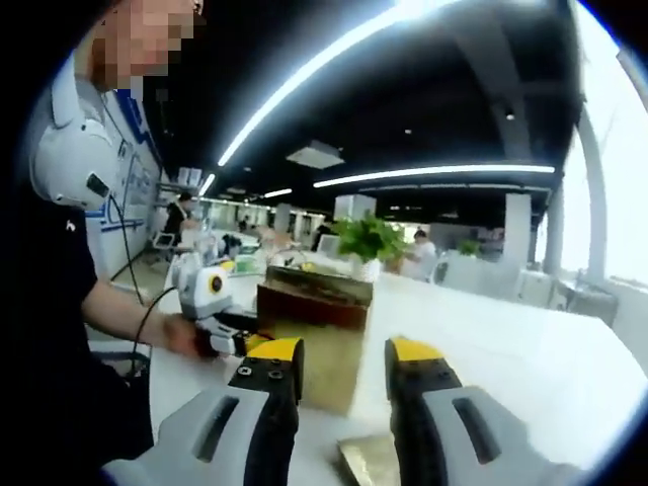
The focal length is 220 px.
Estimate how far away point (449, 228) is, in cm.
499.1
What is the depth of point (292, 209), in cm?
553.2
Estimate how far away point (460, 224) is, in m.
4.841
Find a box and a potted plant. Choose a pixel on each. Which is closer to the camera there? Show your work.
Box: pixel (318, 308), depth ≈ 20.6 cm
Potted plant: pixel (370, 238), depth ≈ 95.0 cm
Comparison: 20.6 < 95.0
Closer to the camera: box
